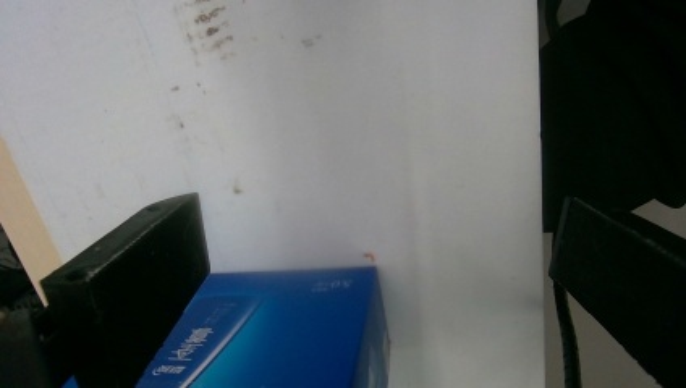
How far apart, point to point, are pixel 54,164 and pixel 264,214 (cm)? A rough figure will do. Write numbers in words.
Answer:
twenty-three centimetres
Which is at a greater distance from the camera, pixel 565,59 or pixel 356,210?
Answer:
pixel 565,59
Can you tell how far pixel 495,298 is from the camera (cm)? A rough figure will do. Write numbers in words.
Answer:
thirty centimetres
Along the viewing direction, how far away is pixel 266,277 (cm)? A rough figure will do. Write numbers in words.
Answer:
thirty-three centimetres
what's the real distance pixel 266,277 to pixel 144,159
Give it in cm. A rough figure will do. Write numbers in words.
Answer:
sixteen centimetres
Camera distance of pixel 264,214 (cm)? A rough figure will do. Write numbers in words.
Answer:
thirty-two centimetres
